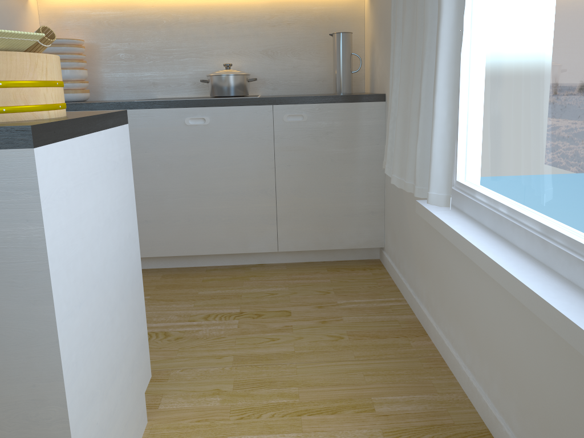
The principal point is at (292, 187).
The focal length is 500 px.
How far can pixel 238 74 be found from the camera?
314 cm

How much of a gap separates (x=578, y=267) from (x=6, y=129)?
1.19 m

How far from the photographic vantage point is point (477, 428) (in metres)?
1.49

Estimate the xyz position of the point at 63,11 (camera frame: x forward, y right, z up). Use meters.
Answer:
(3.08, -1.39, 1.07)

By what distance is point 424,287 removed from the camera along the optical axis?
82.9 inches

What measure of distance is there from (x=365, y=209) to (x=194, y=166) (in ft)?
3.15

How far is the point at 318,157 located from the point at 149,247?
41.5 inches

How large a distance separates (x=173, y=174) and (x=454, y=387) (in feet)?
5.65

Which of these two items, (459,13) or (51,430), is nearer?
(51,430)

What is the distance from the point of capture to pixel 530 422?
1246 millimetres

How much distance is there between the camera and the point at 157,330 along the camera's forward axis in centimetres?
215

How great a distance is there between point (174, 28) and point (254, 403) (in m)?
2.33

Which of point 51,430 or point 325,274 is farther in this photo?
point 325,274

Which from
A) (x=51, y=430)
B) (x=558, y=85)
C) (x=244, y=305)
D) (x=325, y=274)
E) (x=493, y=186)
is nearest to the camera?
(x=51, y=430)

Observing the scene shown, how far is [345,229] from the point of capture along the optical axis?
111 inches

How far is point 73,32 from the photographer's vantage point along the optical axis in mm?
3102

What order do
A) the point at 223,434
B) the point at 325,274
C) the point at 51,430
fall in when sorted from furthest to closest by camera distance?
the point at 325,274
the point at 223,434
the point at 51,430

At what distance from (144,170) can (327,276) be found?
3.71 feet

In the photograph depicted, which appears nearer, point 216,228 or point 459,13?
point 459,13

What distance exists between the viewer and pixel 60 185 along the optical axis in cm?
98

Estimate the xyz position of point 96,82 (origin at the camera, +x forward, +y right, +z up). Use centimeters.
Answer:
(317, -122, 66)

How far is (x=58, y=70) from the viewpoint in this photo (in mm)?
1138

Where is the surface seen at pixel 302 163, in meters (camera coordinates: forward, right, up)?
(2.73, 0.06, 0.13)
